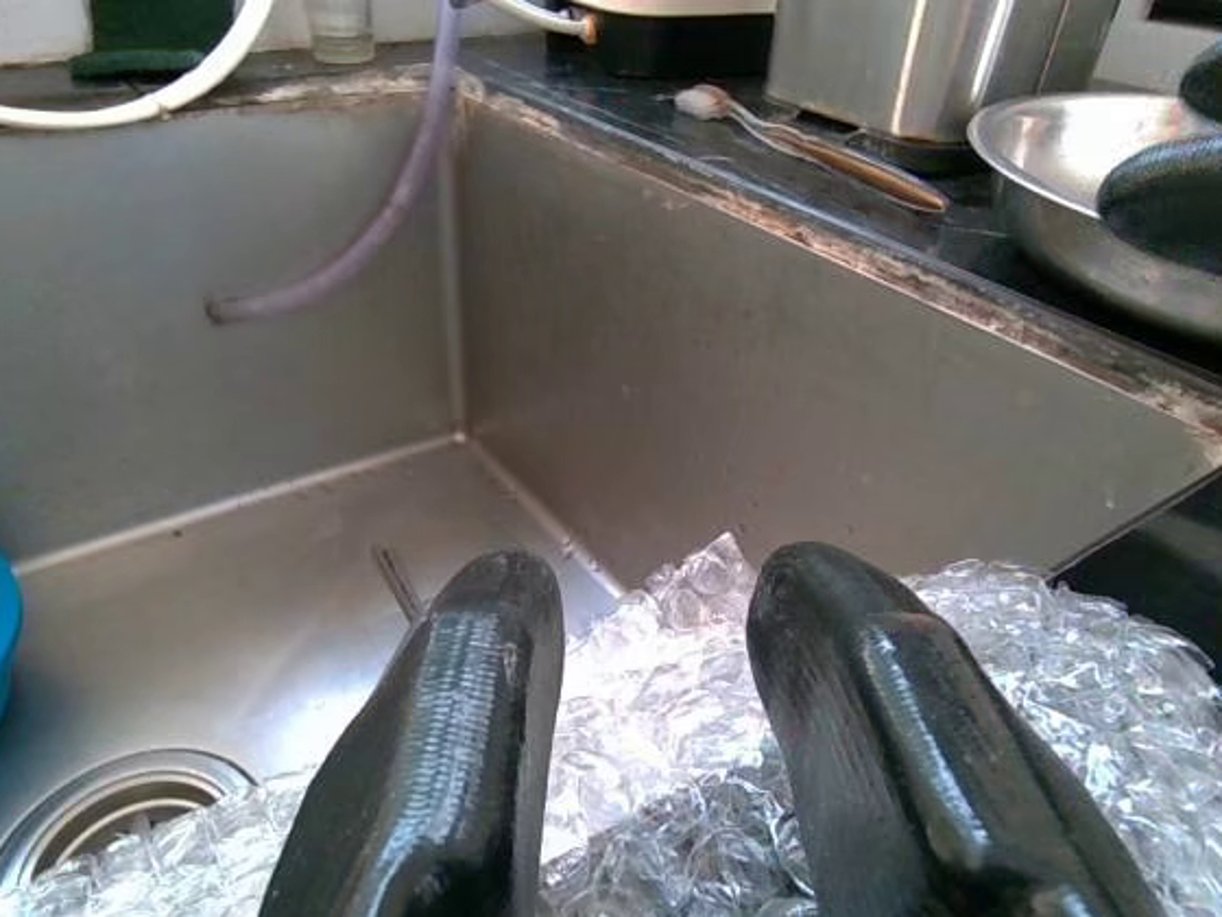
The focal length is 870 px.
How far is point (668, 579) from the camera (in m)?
0.18
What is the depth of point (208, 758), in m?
0.40
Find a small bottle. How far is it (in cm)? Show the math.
Pixel: (337, 44)
Opposite edges: (310, 32), (372, 32)
Size in the image = 372 - 310 = 62 px
Physical size: about 3.1 cm
Depth = focal length * physical size / size in the image = 870 * 3.1 / 62 = 43.5 cm
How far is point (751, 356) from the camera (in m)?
0.34
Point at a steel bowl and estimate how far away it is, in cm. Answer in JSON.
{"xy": [1050, 147], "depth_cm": 31.0}
